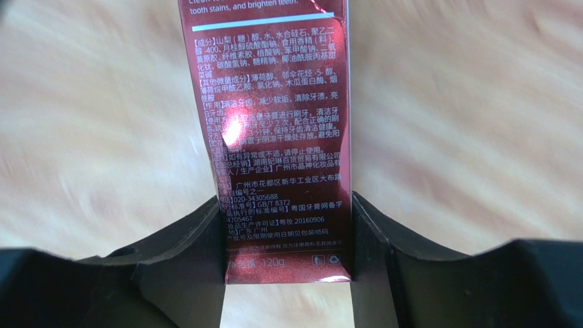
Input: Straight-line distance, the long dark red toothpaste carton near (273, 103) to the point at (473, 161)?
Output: My estimate is 0.113 meters.
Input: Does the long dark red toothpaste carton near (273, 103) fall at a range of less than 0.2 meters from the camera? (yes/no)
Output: yes
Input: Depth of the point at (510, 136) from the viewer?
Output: It's 0.147 meters away.
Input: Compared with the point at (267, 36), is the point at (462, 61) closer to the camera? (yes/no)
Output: no
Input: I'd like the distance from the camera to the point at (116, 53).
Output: Looks like 0.143 meters.
